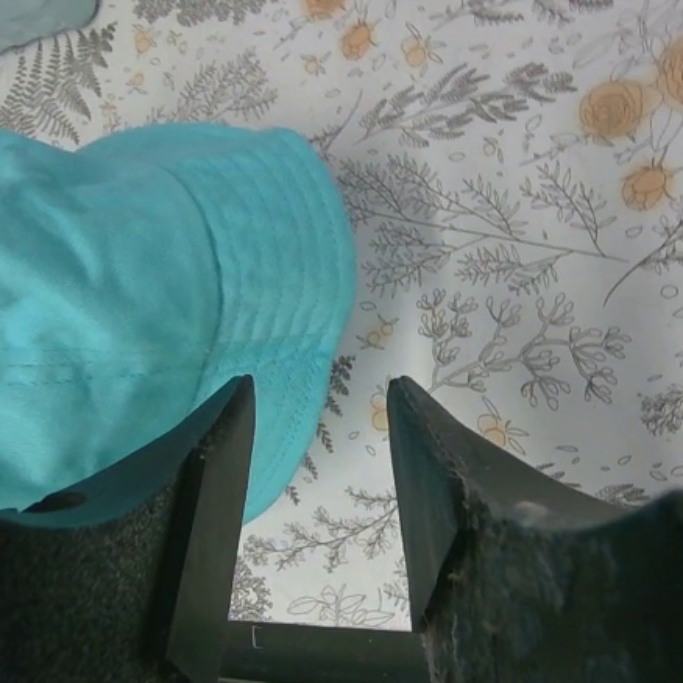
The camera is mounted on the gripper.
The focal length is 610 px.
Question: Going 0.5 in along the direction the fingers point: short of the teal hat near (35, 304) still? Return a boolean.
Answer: True

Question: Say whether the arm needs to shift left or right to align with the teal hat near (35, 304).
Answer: Left.

